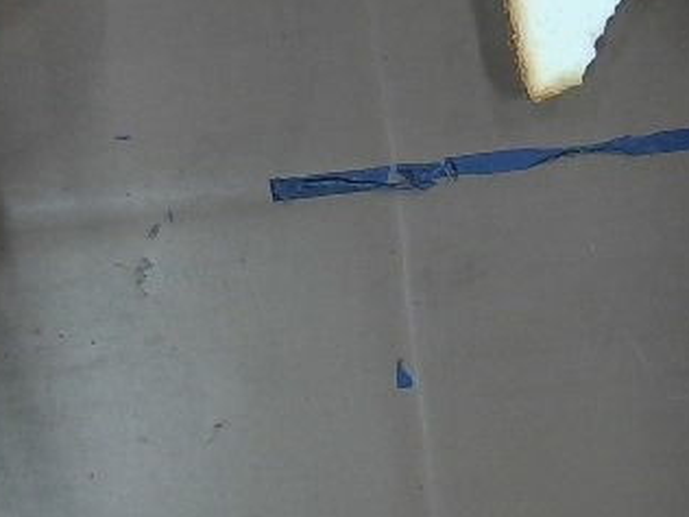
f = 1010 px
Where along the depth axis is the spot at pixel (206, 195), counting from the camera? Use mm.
The spot at pixel (206, 195) has a depth from the camera of 469 mm.
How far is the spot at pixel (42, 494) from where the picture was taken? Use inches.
The z-distance from the camera to the spot at pixel (42, 494) is 19.4 in.
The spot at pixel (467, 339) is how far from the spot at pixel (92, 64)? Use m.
The spot at pixel (92, 64) and the spot at pixel (467, 339) sit about 0.212 m from each other.
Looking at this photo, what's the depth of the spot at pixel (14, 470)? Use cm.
Along the camera's viewing axis, the spot at pixel (14, 470) is 49.1 cm out.
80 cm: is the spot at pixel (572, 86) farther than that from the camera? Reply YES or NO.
NO
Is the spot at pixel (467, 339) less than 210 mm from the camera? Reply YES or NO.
NO
